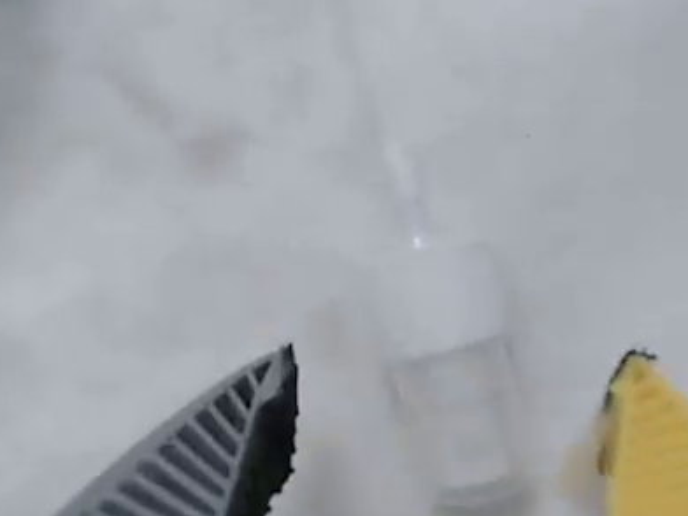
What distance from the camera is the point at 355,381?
0.537 ft

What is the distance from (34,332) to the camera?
0.17 meters

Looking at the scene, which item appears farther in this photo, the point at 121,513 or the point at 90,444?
the point at 90,444

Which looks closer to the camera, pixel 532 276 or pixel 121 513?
pixel 121 513

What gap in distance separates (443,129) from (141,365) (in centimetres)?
8.1

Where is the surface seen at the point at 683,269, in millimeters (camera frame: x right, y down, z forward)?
(68, 2, 157)

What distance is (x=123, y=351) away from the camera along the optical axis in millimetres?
171

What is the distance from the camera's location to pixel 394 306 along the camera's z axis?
158mm

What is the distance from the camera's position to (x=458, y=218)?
6.43 inches

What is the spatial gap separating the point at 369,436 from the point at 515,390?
0.03 m

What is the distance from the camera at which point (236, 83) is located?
17.1cm

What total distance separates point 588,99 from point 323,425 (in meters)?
0.09

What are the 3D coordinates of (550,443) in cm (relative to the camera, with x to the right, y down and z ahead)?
(4.1, 3.7, 15.8)

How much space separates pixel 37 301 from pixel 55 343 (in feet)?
0.03

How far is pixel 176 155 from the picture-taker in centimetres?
17.2

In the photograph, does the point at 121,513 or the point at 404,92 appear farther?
the point at 404,92

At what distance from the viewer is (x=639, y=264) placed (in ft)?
0.52

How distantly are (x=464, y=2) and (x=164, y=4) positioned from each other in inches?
2.56

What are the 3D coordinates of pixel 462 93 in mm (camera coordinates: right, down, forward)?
(25, -34, 165)

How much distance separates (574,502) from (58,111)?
0.448ft

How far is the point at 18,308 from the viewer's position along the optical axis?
6.89 inches
